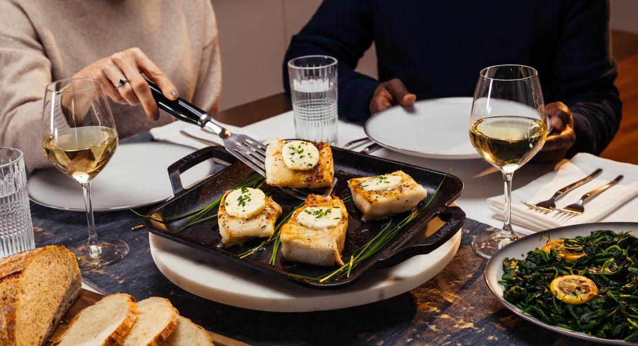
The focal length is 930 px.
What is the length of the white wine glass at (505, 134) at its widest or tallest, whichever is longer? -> 0.206 meters end to end.
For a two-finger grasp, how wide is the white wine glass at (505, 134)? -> Roughly 0.082 meters.
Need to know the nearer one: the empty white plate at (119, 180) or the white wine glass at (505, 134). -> It's the white wine glass.
